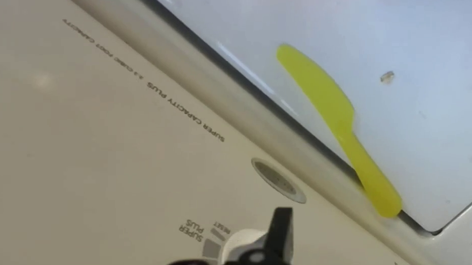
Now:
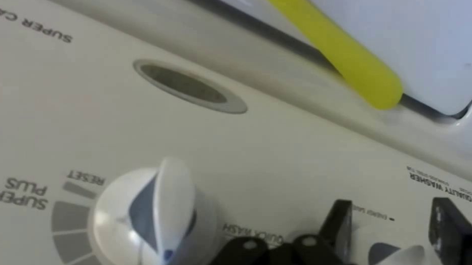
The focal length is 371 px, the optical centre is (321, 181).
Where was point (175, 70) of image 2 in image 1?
[272, 168]
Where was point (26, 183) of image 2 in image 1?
[195, 224]
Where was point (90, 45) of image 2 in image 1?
[232, 145]
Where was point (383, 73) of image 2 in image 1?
[392, 194]
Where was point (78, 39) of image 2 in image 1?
[227, 140]
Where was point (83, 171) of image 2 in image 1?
[221, 223]
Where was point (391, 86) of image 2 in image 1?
[395, 203]
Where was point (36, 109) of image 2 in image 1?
[204, 181]
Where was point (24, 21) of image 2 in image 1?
[204, 125]
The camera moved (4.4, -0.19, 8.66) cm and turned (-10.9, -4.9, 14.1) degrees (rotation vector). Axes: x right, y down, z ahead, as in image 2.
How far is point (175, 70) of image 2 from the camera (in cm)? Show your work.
Match in image 1: (272, 168)
Lens distortion: small
With the camera's turn undone = (272, 168) rotated by (10.9, 4.9, -14.1) degrees = (293, 106)
Parallax in x = 293 - 175 = 118 px
Pixels from centre = 293 - 321 = -28 px
Depth = (focal length · move right - pixels from centre · move ahead) / parallax = (371 · 4.4 - (-28) · 8.66) / 118 = (1632.4 - (-242.48)) / 118 = 1874.88 / 118 = 15.9 cm
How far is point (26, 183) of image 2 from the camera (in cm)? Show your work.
Match in image 1: (195, 224)
Lens distortion: small
With the camera's turn undone = (195, 224) rotated by (10.9, 4.9, -14.1) degrees = (236, 178)
Parallax in x = 236 - 26 = 210 px
Pixels from centre = 236 - 321 = -85 px
Depth = (focal length · move right - pixels from centre · move ahead) / parallax = (371 · 4.4 - (-85) · 8.66) / 210 = (1632.4 - (-736.1)) / 210 = 2368.5 / 210 = 11.3 cm
